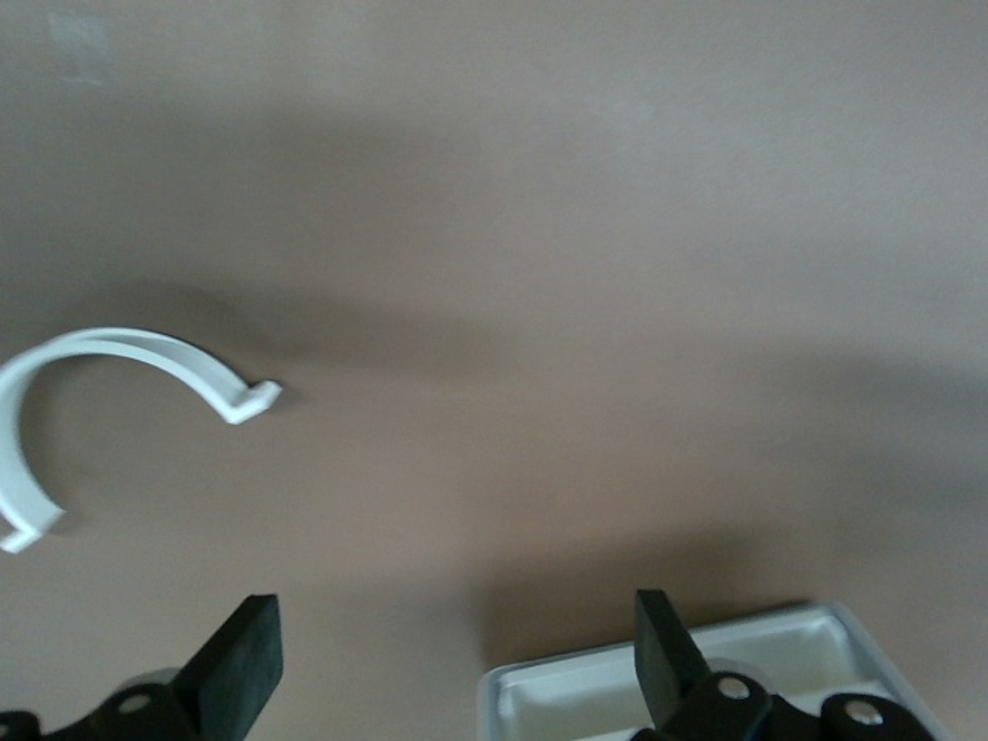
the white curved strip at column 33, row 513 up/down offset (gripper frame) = down: 1.6 inches
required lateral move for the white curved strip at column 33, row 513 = left
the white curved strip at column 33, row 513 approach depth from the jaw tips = 8.0 inches
